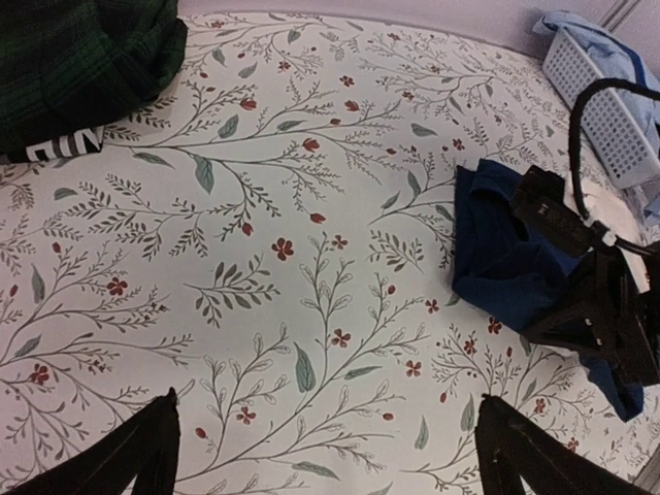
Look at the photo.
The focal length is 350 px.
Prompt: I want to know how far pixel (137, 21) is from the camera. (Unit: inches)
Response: 9.7 in

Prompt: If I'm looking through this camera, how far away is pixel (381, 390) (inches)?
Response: 9.5 in

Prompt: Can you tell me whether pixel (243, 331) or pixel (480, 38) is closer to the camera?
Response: pixel (243, 331)

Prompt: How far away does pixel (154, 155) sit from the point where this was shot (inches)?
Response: 10.5 in

